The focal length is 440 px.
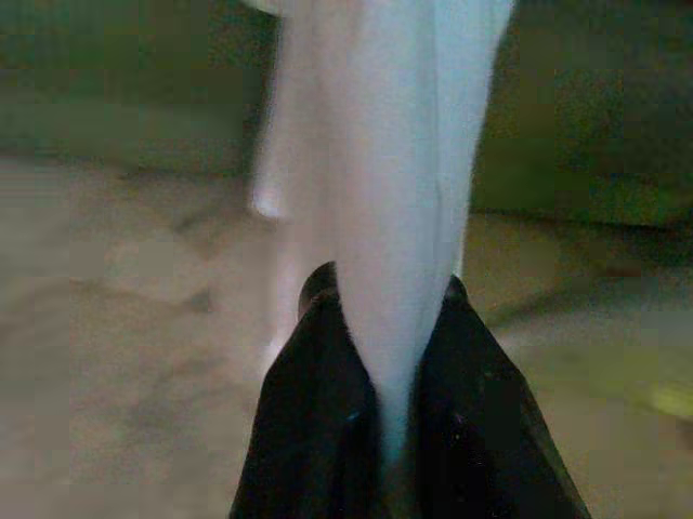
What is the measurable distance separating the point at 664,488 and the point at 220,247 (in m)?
0.972

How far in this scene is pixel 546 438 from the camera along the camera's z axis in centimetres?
5.7

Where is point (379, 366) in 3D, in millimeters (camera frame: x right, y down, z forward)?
(4, 15, 61)

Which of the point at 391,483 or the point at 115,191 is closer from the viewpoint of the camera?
the point at 391,483

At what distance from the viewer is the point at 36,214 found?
75.5cm

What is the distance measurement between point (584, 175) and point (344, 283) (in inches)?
33.49

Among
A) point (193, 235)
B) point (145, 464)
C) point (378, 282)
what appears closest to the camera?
point (378, 282)

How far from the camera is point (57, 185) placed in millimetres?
776

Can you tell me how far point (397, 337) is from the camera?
61mm

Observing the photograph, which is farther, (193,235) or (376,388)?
(193,235)

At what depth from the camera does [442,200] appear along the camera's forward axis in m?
0.061

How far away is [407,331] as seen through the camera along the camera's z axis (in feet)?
0.201

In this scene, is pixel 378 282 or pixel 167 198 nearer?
pixel 378 282

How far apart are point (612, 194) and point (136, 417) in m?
0.913

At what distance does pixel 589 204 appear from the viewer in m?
0.886

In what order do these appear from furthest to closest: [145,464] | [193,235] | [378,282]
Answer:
[193,235] → [145,464] → [378,282]

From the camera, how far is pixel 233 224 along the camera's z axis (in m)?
0.805

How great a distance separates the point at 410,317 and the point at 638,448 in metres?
1.060

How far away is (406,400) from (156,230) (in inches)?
31.20

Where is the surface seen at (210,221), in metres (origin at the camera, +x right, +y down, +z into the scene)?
(-0.250, -0.073, 0.798)

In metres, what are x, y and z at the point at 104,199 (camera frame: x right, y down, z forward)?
(-0.436, -0.111, 0.779)

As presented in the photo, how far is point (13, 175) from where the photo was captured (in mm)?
770
